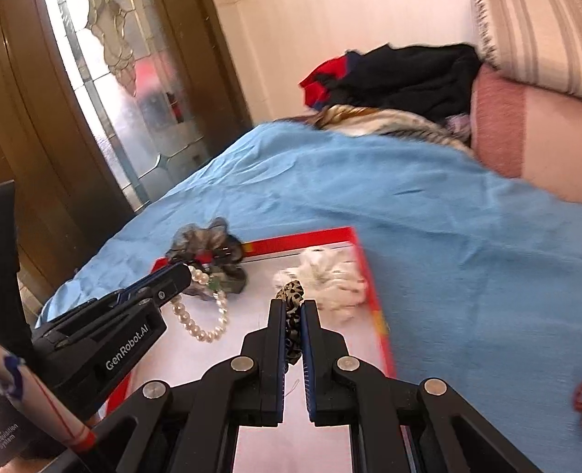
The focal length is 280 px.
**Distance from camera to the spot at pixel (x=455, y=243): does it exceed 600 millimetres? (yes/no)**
no

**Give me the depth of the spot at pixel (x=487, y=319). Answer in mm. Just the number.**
221

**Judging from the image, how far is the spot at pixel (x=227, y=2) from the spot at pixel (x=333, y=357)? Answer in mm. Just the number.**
1211

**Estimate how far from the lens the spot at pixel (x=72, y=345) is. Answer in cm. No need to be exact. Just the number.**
9

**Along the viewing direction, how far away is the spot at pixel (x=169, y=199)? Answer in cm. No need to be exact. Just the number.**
55

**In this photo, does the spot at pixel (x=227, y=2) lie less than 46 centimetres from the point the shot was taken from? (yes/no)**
no

